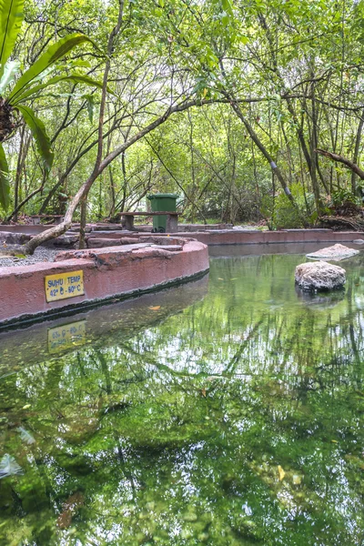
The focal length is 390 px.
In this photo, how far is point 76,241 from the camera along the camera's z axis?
666 cm

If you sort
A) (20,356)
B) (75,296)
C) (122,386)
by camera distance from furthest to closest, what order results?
1. (75,296)
2. (20,356)
3. (122,386)

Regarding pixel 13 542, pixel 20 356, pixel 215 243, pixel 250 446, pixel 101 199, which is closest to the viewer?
pixel 13 542

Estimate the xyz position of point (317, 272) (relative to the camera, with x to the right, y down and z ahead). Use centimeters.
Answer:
(165, -1, 480)

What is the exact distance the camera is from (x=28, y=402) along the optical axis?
205 centimetres

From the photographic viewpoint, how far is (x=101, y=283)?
4.23m

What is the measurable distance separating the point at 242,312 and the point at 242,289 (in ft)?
3.82

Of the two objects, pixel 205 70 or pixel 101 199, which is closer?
pixel 205 70

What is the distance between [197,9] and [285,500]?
7296 mm

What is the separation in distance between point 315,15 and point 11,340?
6.97 m

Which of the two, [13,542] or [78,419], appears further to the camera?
[78,419]

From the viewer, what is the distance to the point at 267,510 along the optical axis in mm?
1289

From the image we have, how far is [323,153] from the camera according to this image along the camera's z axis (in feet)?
34.0

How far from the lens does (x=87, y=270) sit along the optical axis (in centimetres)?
404

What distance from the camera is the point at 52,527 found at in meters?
1.23

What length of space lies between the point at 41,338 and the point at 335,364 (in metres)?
2.18

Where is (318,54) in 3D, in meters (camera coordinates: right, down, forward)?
(2.96, -4.77, 8.55)

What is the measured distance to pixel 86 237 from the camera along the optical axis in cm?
655

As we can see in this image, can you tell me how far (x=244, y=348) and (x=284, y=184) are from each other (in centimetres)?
869

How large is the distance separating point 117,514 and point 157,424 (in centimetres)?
56

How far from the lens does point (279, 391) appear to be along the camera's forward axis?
2133 mm

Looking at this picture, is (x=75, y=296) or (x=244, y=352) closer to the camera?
(x=244, y=352)

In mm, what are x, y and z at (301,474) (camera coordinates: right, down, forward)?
(443, 747, 1455)
